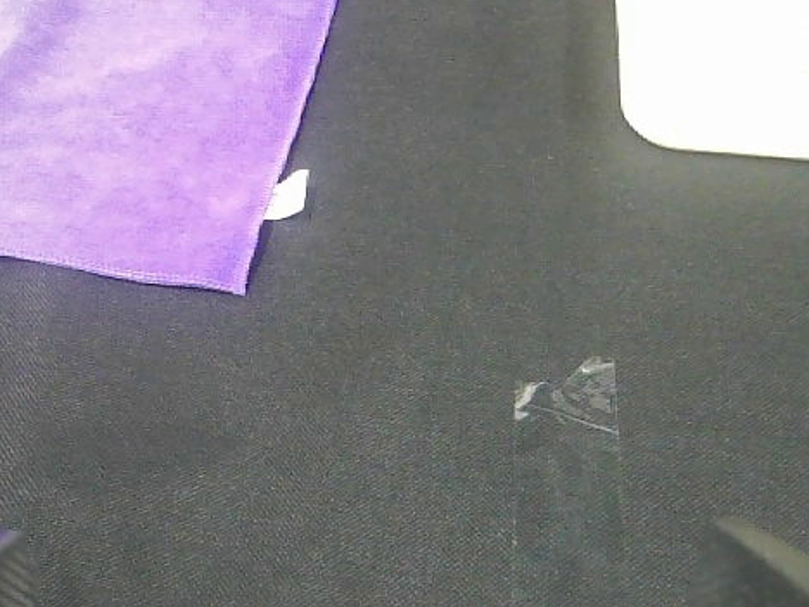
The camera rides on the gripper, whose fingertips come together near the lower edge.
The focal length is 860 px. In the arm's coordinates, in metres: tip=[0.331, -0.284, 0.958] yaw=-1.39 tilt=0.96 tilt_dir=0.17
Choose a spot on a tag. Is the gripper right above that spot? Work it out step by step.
Tag: pixel (291, 194)
Going straight down, the gripper lands: below the image
Gap right in the image ≈ -0.024 m
Gap up in the image ≈ 0.301 m
Image right, in the arm's axes = (cos(yaw), sin(yaw)) = (cos(-1.39), sin(-1.39)) = (0.180, -0.984)
Image up, in the arm's axes = (-sin(yaw), cos(yaw)) = (0.984, 0.180)
Move = gap right × image right + gap up × image up = -0.024 × (0.180, -0.984) + 0.301 × (0.984, 0.180) = (0.292, 0.078) m
Goal = tip + move = (0.331, -0.284) + (0.292, 0.078) = (0.623, -0.206) m
Distance to move = √(0.292² + 0.078²) = 0.302 m
Lined up (within 0.02 m)? 0.302 ≥ 0.02, so no
